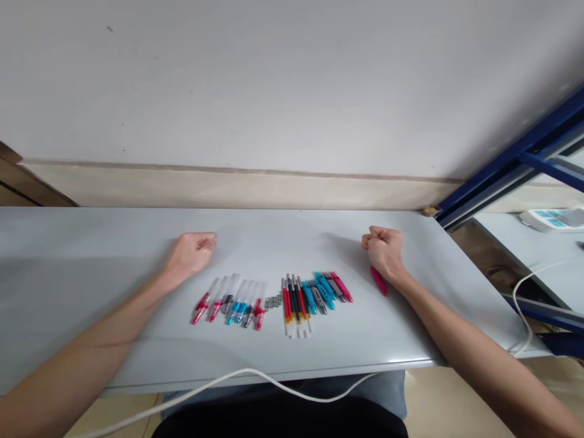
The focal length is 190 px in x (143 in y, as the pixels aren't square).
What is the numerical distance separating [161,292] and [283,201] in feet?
1.053

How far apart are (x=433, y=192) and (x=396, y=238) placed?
0.823 ft

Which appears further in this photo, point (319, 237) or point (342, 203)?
point (342, 203)

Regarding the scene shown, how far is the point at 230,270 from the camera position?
1.185ft

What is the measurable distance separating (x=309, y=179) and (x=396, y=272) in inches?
11.31

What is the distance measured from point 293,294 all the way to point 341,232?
21.0 centimetres

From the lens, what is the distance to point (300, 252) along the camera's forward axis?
39.3cm

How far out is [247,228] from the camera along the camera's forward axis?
44.5 cm

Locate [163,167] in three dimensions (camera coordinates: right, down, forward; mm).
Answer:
(-261, -141, 408)

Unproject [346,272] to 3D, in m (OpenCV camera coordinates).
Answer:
(0.106, 0.136, 0.367)

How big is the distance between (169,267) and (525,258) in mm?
737

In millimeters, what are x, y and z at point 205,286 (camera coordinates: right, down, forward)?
(-145, 152, 336)

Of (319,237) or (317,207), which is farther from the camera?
(317,207)

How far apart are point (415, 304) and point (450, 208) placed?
357mm

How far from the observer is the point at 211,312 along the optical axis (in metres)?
0.302

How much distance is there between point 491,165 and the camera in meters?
0.371

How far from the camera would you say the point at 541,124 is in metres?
0.303

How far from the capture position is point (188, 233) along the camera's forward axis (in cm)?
32.4

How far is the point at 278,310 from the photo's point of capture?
0.309 metres

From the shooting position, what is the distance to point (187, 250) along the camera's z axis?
0.314 meters
